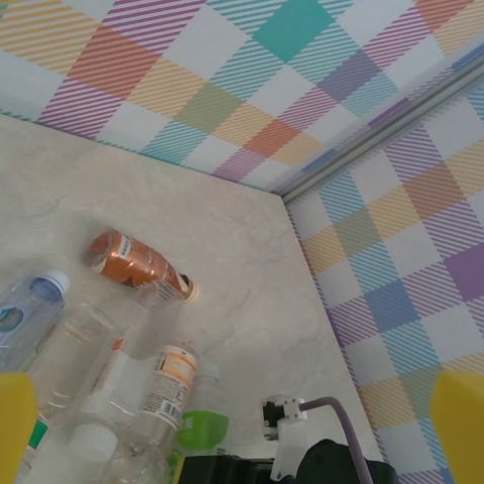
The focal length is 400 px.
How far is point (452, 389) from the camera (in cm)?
8.5
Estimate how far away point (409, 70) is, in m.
0.700
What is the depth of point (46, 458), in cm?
35.8
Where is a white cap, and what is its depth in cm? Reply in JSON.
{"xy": [95, 443], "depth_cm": 34.3}
